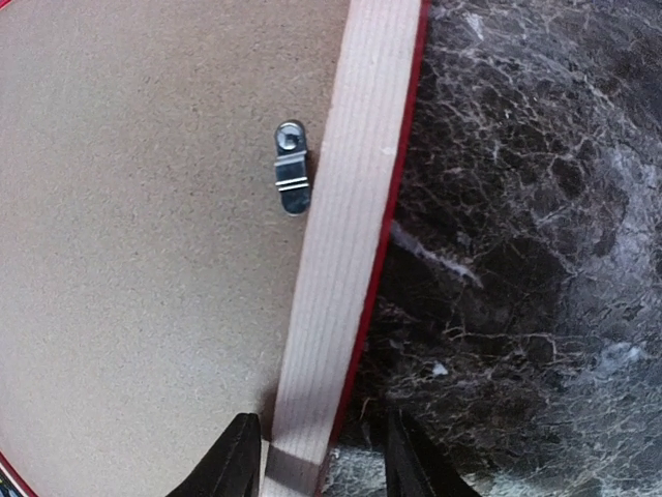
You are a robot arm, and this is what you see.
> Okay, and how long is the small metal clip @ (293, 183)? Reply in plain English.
That's around 0.024 m.
